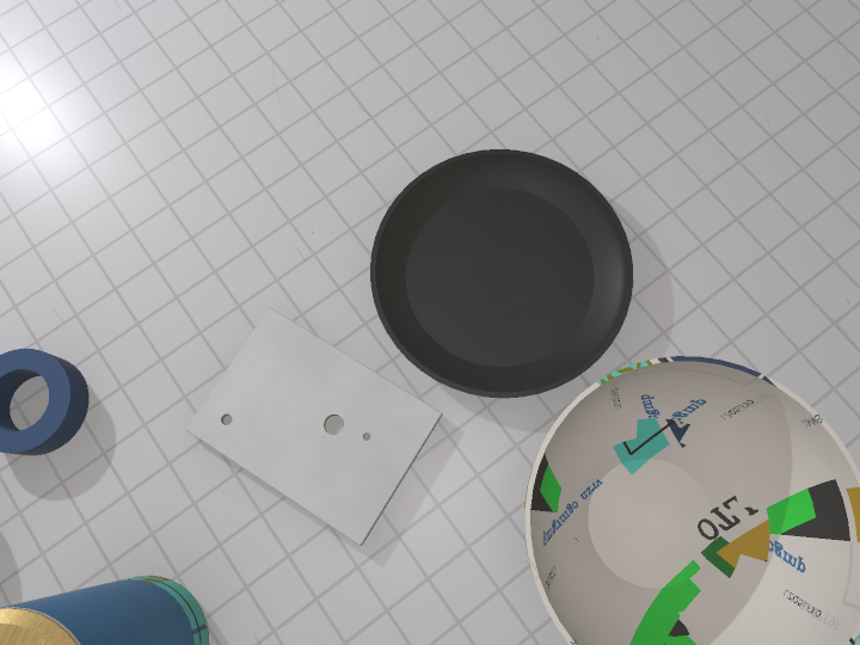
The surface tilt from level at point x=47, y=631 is 44 degrees.
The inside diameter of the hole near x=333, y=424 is 1.1 cm.
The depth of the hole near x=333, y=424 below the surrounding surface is 0.5 cm.
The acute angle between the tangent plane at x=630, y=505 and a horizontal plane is 0 degrees.
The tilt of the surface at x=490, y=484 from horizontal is 0 degrees.
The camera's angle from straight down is 15 degrees.
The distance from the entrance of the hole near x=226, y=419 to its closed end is 0.4 cm.
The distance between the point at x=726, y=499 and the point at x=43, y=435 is 34.2 cm.
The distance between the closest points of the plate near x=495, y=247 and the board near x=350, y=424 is 1.3 cm.
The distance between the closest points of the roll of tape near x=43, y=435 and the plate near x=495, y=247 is 16.1 cm.
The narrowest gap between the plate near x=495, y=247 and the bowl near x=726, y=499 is 2.9 cm.
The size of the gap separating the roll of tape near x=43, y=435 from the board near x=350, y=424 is 5.7 cm.
